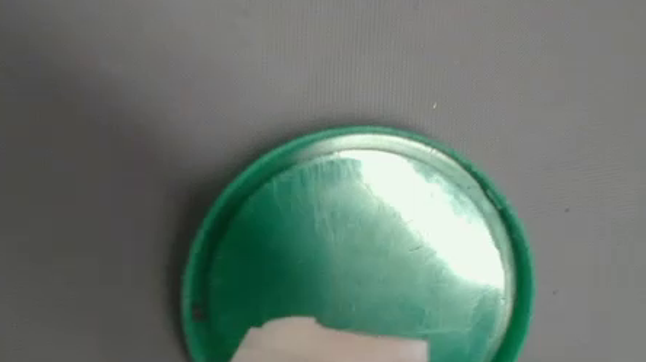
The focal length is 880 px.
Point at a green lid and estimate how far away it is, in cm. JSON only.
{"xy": [367, 230], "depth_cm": 21.6}
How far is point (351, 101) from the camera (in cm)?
21.1
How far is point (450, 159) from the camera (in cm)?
21.2
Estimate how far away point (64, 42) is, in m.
0.20
